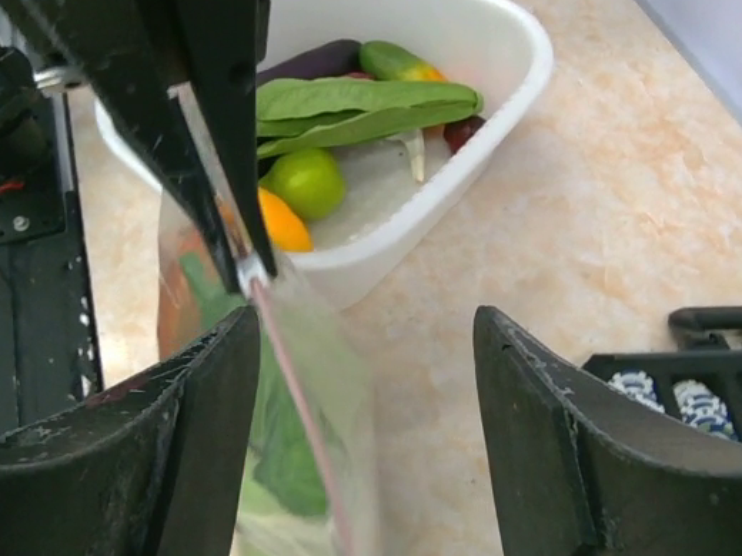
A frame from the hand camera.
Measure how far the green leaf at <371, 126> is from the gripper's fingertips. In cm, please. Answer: Around 43.1 cm, I'd say.
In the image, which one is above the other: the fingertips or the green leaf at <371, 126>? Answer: The green leaf at <371, 126> appears above the fingertips in the image.
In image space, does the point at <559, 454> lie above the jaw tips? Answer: No.
